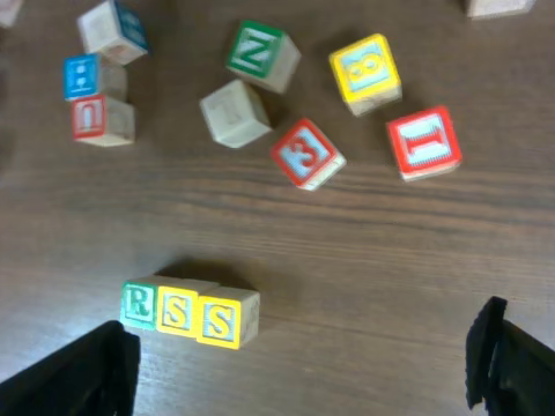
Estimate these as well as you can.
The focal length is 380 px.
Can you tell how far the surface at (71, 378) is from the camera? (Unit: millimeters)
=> 69
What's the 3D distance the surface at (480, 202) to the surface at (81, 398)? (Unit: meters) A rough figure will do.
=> 0.21
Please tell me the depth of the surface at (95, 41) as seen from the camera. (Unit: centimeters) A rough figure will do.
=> 27
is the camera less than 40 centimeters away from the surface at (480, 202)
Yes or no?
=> Yes
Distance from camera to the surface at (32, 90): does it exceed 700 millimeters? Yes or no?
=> No
